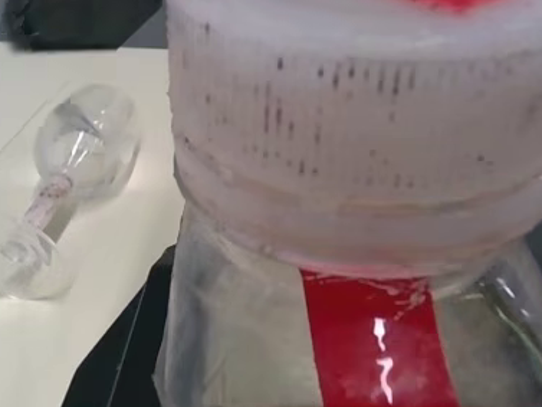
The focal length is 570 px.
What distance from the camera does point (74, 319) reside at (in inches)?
11.55

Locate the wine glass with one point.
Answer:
(55, 204)

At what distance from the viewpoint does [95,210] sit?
1.192ft

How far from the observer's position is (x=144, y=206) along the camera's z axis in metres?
0.369

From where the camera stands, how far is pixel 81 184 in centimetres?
38.1

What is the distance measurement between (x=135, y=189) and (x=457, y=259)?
34.0 cm

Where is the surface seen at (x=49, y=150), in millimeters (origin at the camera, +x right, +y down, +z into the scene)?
(-156, -38, 399)

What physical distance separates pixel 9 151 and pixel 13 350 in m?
0.186

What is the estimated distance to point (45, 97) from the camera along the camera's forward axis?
1.577ft

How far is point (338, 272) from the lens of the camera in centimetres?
6.2

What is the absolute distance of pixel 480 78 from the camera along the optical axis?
57mm

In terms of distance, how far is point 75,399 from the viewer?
0.063m

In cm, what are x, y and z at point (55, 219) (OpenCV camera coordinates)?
(-13.4, 1.0, 35.4)
